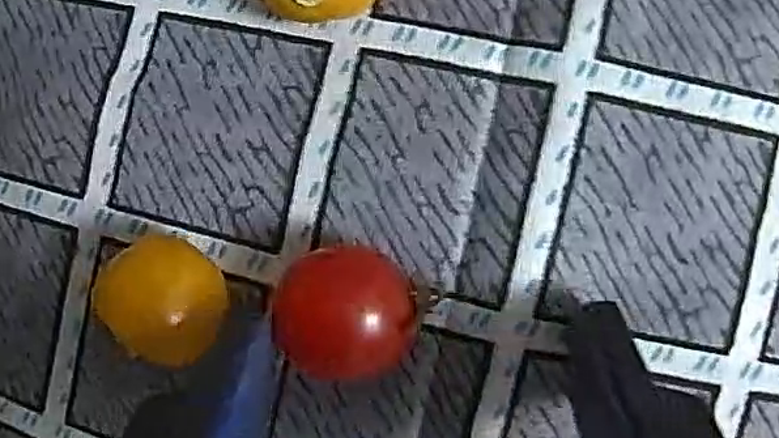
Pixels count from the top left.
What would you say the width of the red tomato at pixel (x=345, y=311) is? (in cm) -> Something like 2.3 cm.
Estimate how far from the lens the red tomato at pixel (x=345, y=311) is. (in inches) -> Close to 4.6 in.
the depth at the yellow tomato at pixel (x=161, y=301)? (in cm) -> The camera is 12.1 cm from the yellow tomato at pixel (x=161, y=301).
